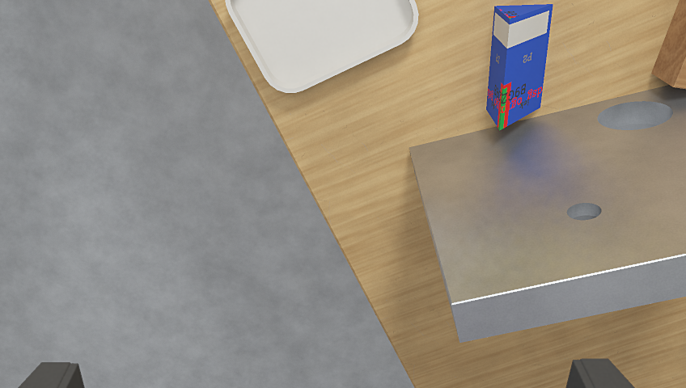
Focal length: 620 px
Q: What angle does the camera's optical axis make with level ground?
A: About 63°.
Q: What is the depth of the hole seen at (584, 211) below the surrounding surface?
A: About 8 mm.
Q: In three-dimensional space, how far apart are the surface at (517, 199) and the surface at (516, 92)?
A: About 85 mm.
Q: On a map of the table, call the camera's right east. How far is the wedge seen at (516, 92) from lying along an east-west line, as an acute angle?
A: About 88°.
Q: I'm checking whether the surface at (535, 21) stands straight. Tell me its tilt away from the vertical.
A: About 44°.
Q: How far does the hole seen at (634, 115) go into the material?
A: About 16 mm.
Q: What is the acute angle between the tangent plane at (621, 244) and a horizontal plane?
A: About 90°.
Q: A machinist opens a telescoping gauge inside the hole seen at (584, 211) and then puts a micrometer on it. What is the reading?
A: About 16 mm.
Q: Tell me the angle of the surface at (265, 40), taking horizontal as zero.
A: About 0°.
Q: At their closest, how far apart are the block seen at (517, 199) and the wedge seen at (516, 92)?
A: About 6 mm.
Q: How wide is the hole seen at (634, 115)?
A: About 43 mm.
